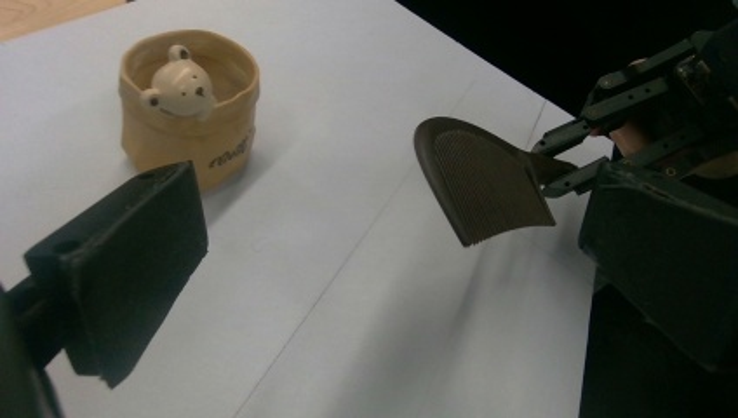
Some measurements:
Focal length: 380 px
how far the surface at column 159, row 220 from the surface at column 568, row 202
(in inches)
~16.5 inches
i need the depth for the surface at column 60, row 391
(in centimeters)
Maybe 18.3 centimeters.
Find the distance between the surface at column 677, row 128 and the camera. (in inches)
About 9.3 inches from the camera.
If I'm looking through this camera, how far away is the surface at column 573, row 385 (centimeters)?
The depth is 28.2 centimeters.
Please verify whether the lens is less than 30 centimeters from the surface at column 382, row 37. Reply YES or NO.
NO
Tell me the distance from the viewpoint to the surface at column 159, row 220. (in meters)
Approximately 0.069 meters.
